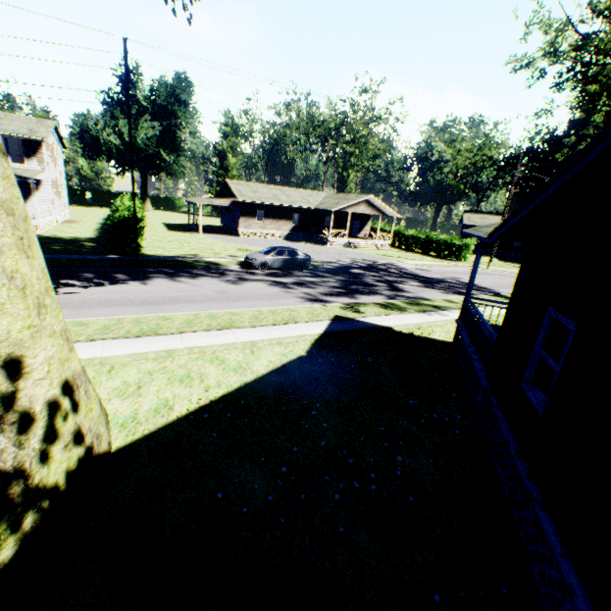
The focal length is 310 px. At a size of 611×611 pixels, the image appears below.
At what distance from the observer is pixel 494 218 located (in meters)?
50.7

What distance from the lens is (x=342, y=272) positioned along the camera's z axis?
24.9m

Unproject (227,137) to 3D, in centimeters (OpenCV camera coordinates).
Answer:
(-1593, -3419, 6403)

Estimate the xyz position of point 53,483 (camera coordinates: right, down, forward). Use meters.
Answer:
(-3.37, 2.39, 4.18)

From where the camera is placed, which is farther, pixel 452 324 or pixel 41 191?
pixel 41 191

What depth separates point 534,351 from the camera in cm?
579

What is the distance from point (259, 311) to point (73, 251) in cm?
1668

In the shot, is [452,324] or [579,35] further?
[579,35]

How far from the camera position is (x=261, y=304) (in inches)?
599

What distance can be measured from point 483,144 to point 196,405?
2713 inches

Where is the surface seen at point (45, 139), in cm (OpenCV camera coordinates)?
(-2341, -1495, 2827)

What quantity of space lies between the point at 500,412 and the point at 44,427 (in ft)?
26.6

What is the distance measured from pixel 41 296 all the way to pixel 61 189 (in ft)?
137

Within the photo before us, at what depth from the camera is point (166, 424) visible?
6.79m

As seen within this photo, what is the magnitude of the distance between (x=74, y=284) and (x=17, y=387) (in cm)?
1349

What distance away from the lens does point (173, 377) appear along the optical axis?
8.52 meters

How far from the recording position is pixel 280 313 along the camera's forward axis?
13987 millimetres

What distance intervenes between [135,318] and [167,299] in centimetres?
277

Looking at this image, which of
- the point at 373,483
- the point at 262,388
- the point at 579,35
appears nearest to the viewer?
the point at 373,483

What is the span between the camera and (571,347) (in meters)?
4.70

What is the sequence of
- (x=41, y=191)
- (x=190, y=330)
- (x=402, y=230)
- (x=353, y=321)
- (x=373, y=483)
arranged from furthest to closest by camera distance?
(x=402, y=230)
(x=41, y=191)
(x=353, y=321)
(x=190, y=330)
(x=373, y=483)

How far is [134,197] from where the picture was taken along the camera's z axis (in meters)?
18.9

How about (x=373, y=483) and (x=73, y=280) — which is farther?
(x=73, y=280)
